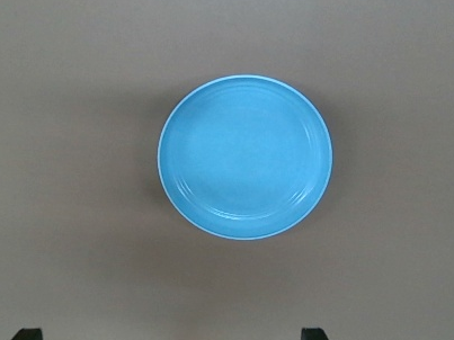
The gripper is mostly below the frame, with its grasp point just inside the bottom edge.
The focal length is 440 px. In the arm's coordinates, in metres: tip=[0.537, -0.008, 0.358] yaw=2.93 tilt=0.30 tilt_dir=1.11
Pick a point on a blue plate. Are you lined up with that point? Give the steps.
Blue plate: at (245, 157)
Going straight down, the gripper lands at: (214, 110)
Error right in the picture ≈ 0.036 m
Error up in the picture ≈ -0.056 m
Picture right, in the arm's axes = (cos(yaw), sin(yaw)) = (cos(2.93), sin(2.93)) = (-0.978, 0.210)
Picture up, in the arm's axes = (-sin(yaw), cos(yaw)) = (-0.210, -0.978)
Move = error right × picture right + error up × picture up = 0.036 × (-0.978, 0.210) + (-0.056) × (-0.210, -0.978) = (-0.023, 0.062) m
New position = tip + move = (0.537, -0.008) + (-0.023, 0.062) = (0.514, 0.054) m
Distance to move = √((-0.023)² + 0.062²) = 0.066 m
Lined up (within 0.02 m)? 0.066 ≥ 0.02, so no
